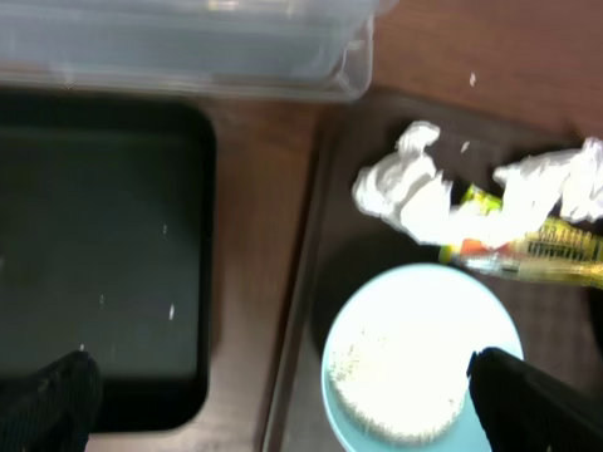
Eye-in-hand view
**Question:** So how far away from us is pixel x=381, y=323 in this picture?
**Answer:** 0.257 meters.

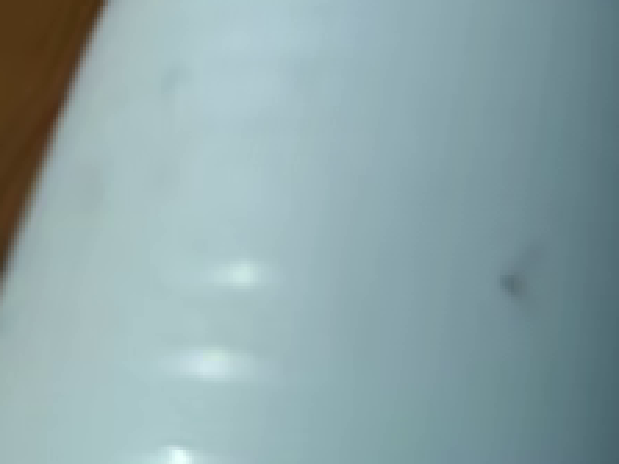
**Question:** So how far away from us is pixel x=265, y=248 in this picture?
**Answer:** 0.068 meters.

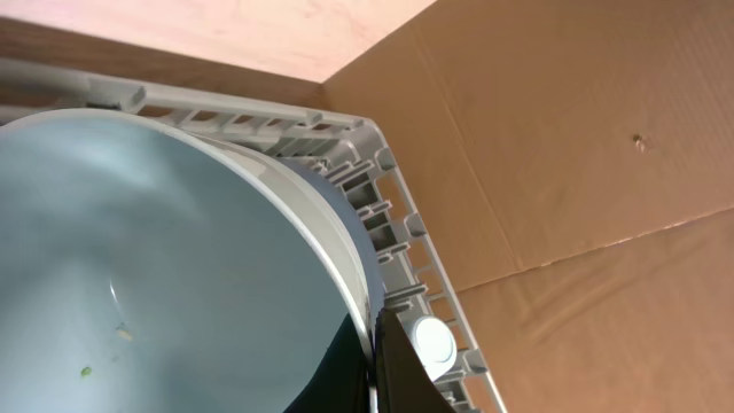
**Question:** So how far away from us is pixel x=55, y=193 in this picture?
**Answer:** 0.112 meters.

